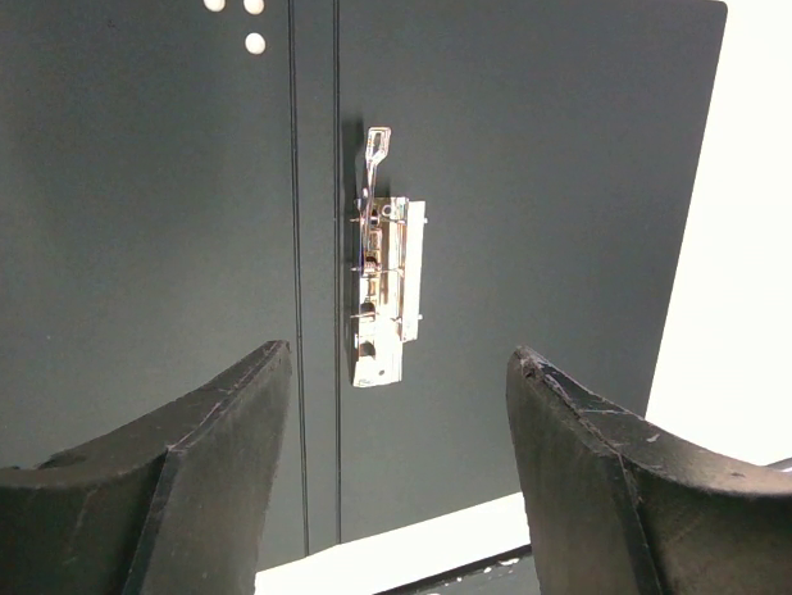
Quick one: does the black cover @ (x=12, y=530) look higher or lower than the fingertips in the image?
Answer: lower
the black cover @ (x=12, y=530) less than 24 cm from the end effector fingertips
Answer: yes
